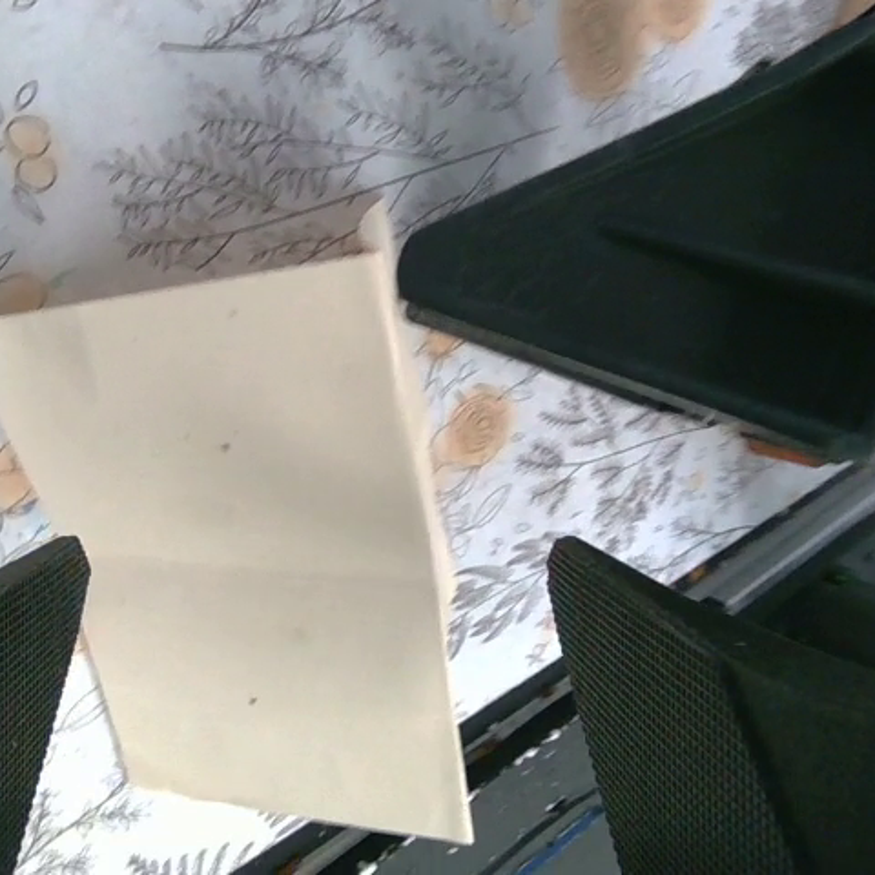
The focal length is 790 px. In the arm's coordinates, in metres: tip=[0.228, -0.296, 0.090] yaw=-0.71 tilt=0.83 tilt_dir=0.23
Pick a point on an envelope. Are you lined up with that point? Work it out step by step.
Envelope: at (212, 409)
Where the gripper would land if lowered straight down: (266, 514)
Gap right in the image ≈ -0.009 m
Gap up in the image ≈ 0.023 m
Image right, in the arm's axes = (cos(yaw), sin(yaw)) = (cos(-0.71), sin(-0.71)) = (0.758, -0.652)
Image up, in the arm's axes = (-sin(yaw), cos(yaw)) = (0.652, 0.758)
Move = gap right · image right + gap up · image up = -0.009 · (0.758, -0.652) + 0.023 · (0.652, 0.758) = (0.008, 0.023) m
Target = tip + move = (0.228, -0.296) + (0.008, 0.023) = (0.236, -0.273) m
Distance to move = √(0.008² + 0.023²) = 0.024 m
Lined up (within 0.02 m)? 0.024 ≥ 0.02, so no
